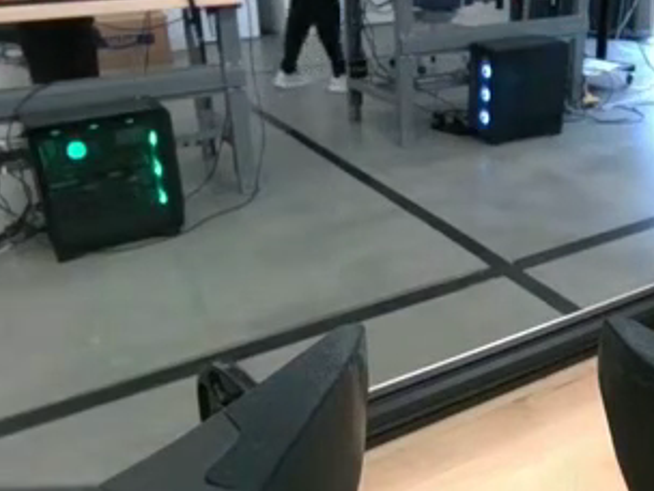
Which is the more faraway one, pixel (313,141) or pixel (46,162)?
Pixel (313,141).
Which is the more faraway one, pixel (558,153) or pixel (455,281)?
Pixel (558,153).
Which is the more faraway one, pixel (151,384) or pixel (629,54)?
Pixel (629,54).
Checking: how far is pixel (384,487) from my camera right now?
Roughly 1.1 ft.
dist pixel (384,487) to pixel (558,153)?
Roughly 10.2 ft.
